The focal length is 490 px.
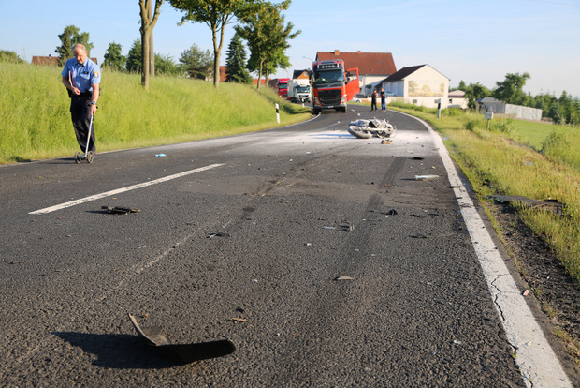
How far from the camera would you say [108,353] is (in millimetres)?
2355

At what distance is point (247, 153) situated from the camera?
11055 mm

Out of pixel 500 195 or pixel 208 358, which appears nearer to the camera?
pixel 208 358

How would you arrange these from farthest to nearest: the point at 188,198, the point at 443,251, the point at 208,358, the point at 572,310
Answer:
the point at 188,198
the point at 443,251
the point at 572,310
the point at 208,358

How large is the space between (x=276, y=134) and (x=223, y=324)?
15.7 m

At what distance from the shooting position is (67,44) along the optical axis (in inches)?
2911

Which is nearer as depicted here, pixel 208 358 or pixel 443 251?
pixel 208 358

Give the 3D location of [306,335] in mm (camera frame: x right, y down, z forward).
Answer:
(86, 739, 2592)

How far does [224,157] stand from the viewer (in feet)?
33.2

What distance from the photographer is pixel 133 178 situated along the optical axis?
747cm

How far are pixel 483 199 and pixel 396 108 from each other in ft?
158

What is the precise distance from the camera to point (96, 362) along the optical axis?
228 centimetres

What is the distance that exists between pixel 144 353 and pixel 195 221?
2.60m

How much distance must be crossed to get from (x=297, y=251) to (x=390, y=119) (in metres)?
26.0

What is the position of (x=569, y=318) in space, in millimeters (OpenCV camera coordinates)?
(1638, 727, 2896)

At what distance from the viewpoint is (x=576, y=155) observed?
17.7 metres

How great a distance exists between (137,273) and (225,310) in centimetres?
91

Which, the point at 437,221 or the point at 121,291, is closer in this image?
the point at 121,291

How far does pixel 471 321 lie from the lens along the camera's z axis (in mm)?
2789

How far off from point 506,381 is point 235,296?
1588mm

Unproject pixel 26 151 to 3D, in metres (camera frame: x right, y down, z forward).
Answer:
(-6.15, -0.99, 11.53)

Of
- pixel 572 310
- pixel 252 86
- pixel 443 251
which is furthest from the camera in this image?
pixel 252 86

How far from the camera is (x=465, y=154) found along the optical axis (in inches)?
457
